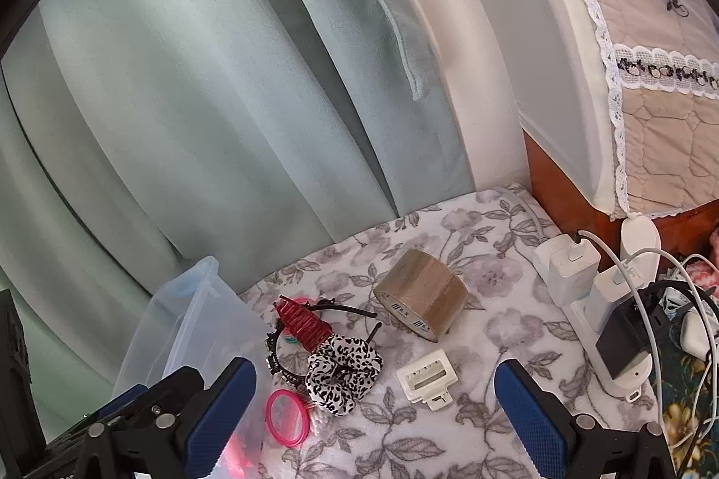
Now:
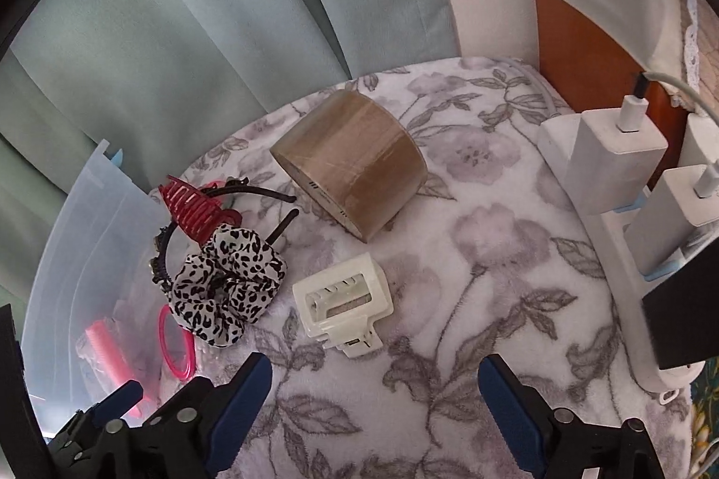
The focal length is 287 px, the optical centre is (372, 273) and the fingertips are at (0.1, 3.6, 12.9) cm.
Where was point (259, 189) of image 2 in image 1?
[346, 307]
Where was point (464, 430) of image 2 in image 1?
[506, 438]
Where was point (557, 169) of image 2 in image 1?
[545, 278]
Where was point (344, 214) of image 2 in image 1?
[425, 326]
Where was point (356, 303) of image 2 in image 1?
[434, 378]
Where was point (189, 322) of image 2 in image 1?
[323, 398]
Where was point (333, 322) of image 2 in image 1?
[423, 389]
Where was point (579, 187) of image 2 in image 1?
[554, 293]
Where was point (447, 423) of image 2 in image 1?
[496, 435]
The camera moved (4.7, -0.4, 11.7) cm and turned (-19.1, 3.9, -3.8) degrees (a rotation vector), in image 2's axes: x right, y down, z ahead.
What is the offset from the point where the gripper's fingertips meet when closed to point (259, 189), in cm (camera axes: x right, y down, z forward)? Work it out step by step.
In image 1: (346, 307)
Lens distortion: too large to triangulate
Depth ≈ 24.2 cm
Right of the camera ≈ -10.4 cm
Down from the camera ≈ -7.8 cm
Offset = (right, down, depth) − fingertips = (-10.4, -7.8, 24.2) − (0.1, 3.6, 12.9) = (-10.5, -11.4, 11.3) cm
Between the fingers? no
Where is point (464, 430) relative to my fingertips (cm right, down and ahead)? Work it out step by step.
In image 1: (506, 438)
Lens distortion: too large to triangulate
Depth ≈ 12.4 cm
Right of the camera ≈ 4.6 cm
Down from the camera ≈ 7.9 cm
Offset = (right, down, depth) − fingertips = (4.6, 7.9, 12.4) − (0.1, 3.6, 12.9) = (4.5, 4.3, -0.5) cm
Between the fingers? no
